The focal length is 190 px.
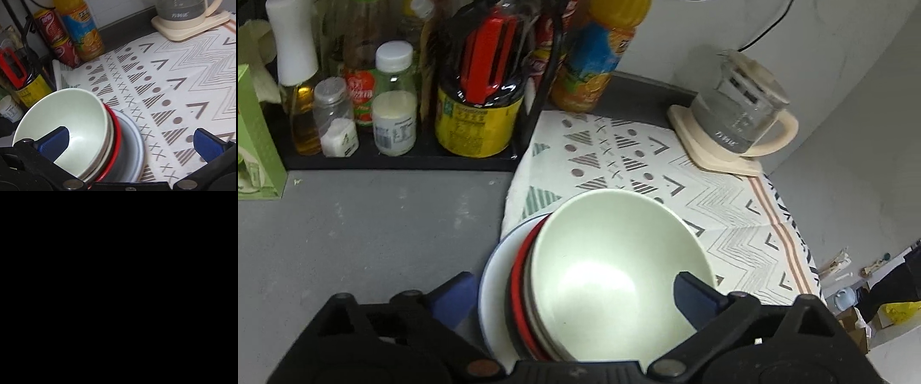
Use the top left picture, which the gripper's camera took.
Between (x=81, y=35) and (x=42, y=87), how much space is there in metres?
0.183

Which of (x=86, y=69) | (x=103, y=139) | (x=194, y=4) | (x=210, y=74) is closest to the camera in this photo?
(x=103, y=139)

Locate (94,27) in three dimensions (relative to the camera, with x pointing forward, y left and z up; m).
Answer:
(0.532, 0.069, 0.195)

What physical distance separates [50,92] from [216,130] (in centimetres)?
38.6

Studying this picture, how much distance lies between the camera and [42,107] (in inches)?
11.66

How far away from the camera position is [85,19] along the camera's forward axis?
494mm

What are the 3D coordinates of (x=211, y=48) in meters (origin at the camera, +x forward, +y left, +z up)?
(0.447, -0.240, 0.119)

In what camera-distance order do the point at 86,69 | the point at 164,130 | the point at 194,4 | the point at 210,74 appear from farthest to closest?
the point at 86,69 → the point at 194,4 → the point at 210,74 → the point at 164,130

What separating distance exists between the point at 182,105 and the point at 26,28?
1.290ft

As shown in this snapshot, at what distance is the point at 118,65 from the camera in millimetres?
521

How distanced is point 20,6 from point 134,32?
14.53 inches

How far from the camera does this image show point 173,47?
500 mm

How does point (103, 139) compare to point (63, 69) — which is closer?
point (103, 139)

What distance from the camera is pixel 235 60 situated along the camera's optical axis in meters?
0.392

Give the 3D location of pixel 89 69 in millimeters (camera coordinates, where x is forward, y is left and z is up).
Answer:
(546, 81, 72)

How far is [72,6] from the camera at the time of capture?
459 millimetres

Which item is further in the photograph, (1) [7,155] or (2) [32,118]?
(2) [32,118]

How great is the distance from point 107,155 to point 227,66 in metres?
0.342

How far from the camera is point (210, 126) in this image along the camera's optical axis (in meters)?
0.318

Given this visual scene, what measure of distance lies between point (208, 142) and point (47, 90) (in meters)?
0.424

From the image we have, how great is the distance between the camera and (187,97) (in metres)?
0.377

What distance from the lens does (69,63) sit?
0.575 meters

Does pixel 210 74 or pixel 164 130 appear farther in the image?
pixel 210 74
